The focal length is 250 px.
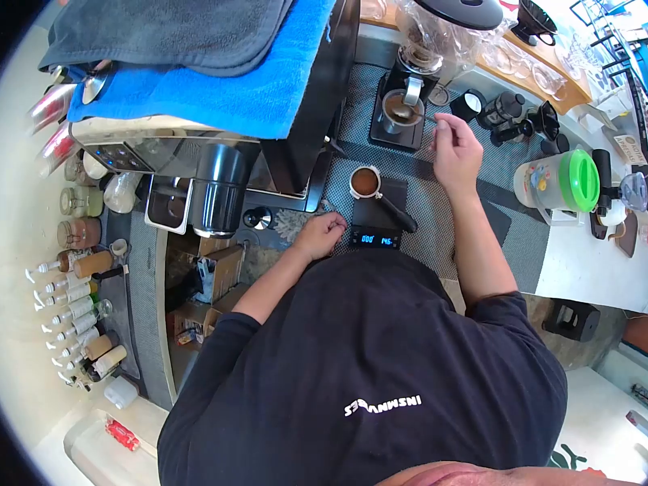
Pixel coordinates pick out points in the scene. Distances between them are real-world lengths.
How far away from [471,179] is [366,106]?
14.72 inches

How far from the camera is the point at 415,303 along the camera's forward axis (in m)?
0.314

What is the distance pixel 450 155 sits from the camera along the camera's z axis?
339mm

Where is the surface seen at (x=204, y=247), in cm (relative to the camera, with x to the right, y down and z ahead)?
(-55.6, 2.4, 106.3)

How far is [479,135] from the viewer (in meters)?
0.573

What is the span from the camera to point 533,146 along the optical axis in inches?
21.68

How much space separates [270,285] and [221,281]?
84.9cm

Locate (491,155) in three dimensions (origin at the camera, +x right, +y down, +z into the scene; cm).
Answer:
(48.7, -26.1, 57.9)

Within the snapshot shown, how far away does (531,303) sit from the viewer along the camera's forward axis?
1.535 meters

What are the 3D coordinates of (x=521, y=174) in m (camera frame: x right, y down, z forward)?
(0.592, -0.210, 0.556)

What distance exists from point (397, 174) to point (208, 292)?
107.4 centimetres

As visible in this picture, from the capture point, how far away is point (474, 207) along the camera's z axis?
36.3 centimetres

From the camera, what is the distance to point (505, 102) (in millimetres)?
423

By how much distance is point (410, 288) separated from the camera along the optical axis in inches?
14.07

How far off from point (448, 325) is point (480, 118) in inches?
24.75

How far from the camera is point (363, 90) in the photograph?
1.890ft

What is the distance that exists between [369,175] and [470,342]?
400mm

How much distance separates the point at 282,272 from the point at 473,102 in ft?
2.083
